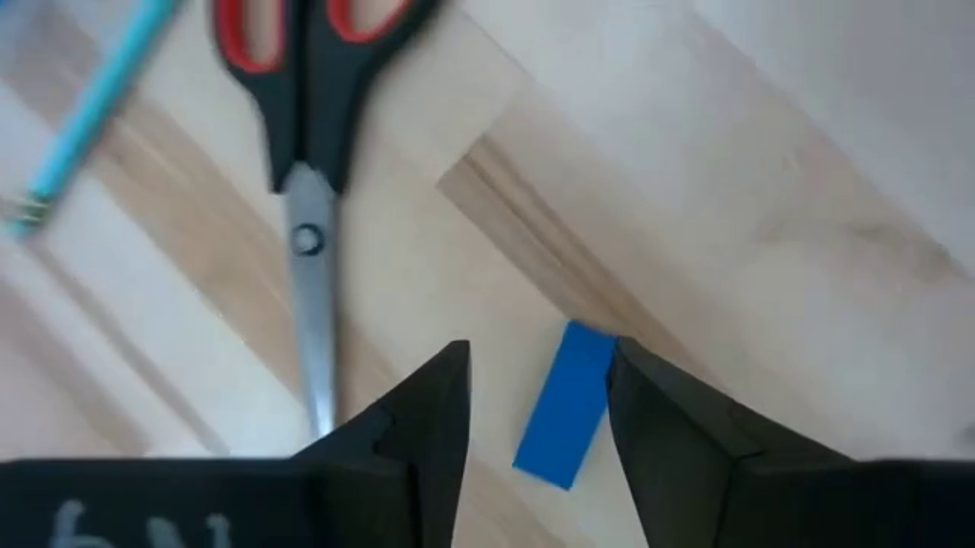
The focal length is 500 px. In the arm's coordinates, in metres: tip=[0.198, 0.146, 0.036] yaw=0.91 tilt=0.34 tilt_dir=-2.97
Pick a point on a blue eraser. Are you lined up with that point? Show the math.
Blue eraser: pixel (562, 404)
Where the gripper would land: (562, 319)
Offset right in the picture ≈ 0.000 m
Offset up in the picture ≈ -0.025 m
Picture right, in the arm's axes = (cos(yaw), sin(yaw)) = (cos(0.91), sin(0.91)) = (0.614, 0.790)
Picture up, in the arm's axes = (-sin(yaw), cos(yaw)) = (-0.790, 0.614)
Move = offset right * picture right + offset up * picture up = 0.000 * (0.614, 0.790) + (-0.025) * (-0.790, 0.614) = (0.020, -0.015) m
New position = tip + move = (0.198, 0.146) + (0.020, -0.015) = (0.218, 0.131) m
Length of the move = sqrt(0.020^2 + (-0.015)^2) = 0.025 m
Lined up (within 0.02 m)? 0.025 >= 0.02, so no
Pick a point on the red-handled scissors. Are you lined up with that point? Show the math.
Red-handled scissors: pixel (305, 92)
Where the gripper would land: (562, 319)
Offset right in the picture ≈ -0.079 m
Offset up in the picture ≈ 0.069 m
Picture right, in the arm's axes = (cos(yaw), sin(yaw)) = (cos(0.91), sin(0.91)) = (0.614, 0.790)
Picture up, in the arm's axes = (-sin(yaw), cos(yaw)) = (-0.790, 0.614)
Move = offset right * picture right + offset up * picture up = -0.079 * (0.614, 0.790) + 0.069 * (-0.790, 0.614) = (-0.103, -0.020) m
New position = tip + move = (0.198, 0.146) + (-0.103, -0.020) = (0.095, 0.126) m
Length of the move = sqrt((-0.103)^2 + (-0.020)^2) = 0.105 m
Lined up (within 0.02 m)? 0.105 >= 0.02, so no
